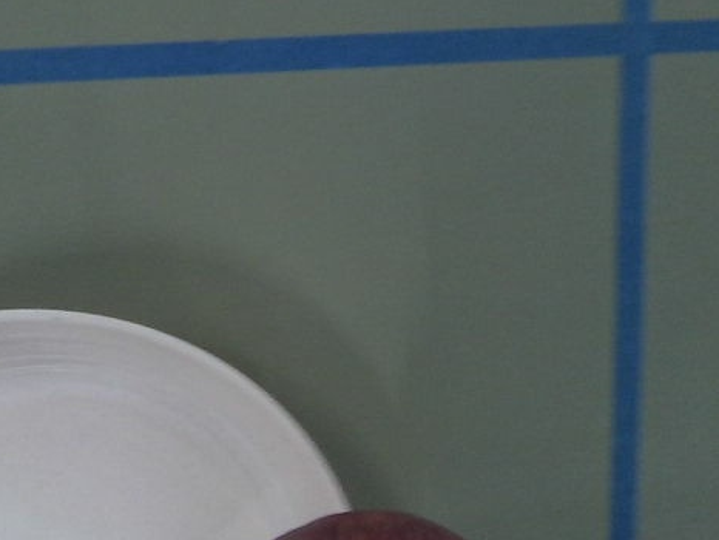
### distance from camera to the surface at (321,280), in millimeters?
about 231 mm

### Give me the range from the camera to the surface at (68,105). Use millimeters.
about 216 mm

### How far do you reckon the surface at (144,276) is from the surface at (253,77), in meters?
about 0.071 m

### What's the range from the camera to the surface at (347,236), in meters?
about 0.231 m

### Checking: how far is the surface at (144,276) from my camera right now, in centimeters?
about 22.2 cm

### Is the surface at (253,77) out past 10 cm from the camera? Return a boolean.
true

